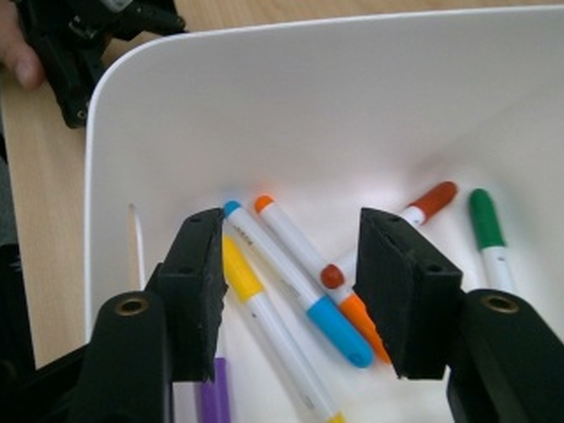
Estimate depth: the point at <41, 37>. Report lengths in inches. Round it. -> That's 8 inches.
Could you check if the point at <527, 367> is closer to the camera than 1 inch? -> no
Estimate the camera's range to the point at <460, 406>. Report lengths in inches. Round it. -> Looks like 3 inches.
